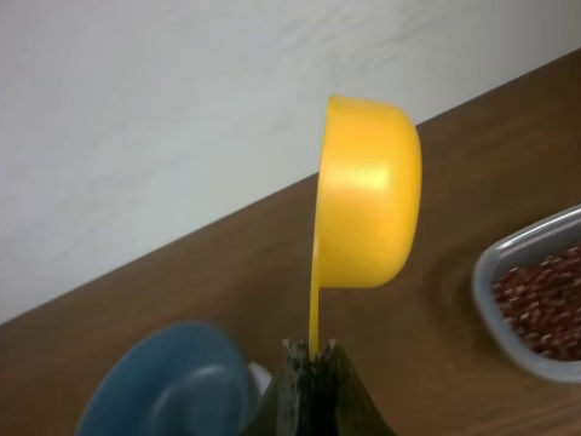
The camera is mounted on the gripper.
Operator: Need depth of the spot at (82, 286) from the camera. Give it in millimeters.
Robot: 700 mm
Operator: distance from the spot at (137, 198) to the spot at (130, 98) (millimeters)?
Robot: 156 mm
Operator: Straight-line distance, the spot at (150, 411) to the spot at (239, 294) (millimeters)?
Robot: 168 mm
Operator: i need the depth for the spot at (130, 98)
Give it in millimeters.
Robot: 498 mm
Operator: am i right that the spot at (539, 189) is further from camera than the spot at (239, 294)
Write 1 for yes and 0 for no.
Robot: 0
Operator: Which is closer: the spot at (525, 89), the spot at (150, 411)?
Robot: the spot at (150, 411)
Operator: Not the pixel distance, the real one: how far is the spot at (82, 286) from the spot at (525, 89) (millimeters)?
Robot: 763 mm
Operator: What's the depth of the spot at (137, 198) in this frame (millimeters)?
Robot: 598 mm
